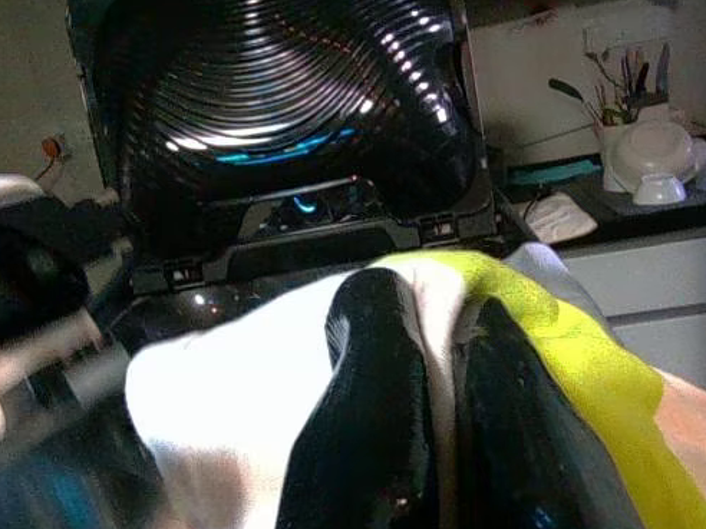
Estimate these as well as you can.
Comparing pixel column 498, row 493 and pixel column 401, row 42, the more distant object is pixel column 401, row 42.
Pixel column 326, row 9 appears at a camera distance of 672 mm.
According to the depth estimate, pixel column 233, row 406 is 105 mm from the camera.
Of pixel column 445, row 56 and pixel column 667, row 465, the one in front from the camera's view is pixel column 667, row 465.
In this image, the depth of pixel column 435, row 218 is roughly 690 mm.
